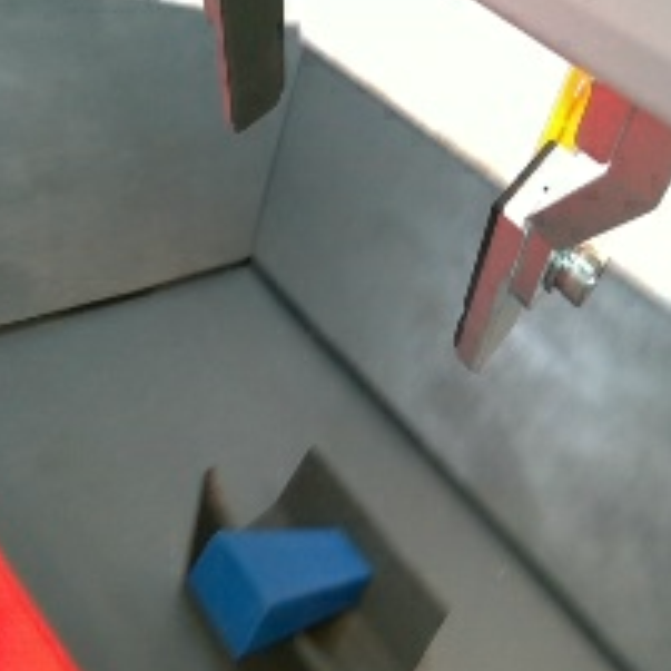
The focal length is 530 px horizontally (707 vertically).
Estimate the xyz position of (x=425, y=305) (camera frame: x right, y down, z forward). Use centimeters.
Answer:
(8.5, -2.2, 49.6)

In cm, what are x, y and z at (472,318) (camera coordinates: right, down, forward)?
(3.2, -0.3, 12.2)

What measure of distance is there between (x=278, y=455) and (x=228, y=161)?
10.05 inches

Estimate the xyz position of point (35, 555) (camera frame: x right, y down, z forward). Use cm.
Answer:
(-17.0, 9.4, 29.3)

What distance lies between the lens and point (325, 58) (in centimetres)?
62.0

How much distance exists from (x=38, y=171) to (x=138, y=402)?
0.162m

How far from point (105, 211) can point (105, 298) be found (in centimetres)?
5.6

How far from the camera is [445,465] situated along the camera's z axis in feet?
1.477

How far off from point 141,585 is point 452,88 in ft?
1.686

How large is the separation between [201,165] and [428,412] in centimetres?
28.4

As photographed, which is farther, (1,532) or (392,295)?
(392,295)

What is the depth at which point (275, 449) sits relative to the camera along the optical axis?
410 mm

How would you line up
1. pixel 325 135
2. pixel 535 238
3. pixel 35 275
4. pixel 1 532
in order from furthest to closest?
pixel 325 135 > pixel 35 275 > pixel 1 532 > pixel 535 238

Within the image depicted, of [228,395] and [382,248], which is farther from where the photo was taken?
[382,248]

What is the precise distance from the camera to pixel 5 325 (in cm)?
39.0

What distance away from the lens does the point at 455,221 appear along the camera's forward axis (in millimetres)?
514

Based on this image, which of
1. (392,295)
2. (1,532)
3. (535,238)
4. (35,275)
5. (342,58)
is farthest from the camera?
(342,58)

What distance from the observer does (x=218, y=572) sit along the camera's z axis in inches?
8.15

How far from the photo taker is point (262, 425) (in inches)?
16.54

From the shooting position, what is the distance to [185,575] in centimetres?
30.8

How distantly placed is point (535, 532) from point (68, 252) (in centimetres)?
41.2

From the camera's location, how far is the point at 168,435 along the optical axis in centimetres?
38.1

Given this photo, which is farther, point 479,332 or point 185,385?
point 185,385
